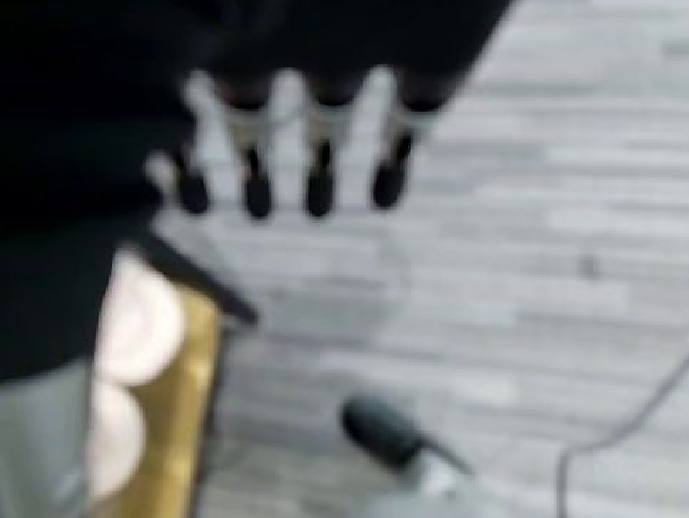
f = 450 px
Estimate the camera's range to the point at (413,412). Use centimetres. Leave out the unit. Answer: 58.3
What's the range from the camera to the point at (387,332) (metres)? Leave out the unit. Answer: 0.619
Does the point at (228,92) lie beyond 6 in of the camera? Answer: no
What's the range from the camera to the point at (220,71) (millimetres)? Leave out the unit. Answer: 99
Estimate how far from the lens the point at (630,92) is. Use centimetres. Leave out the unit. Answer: 69.5
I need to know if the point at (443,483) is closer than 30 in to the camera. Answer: yes
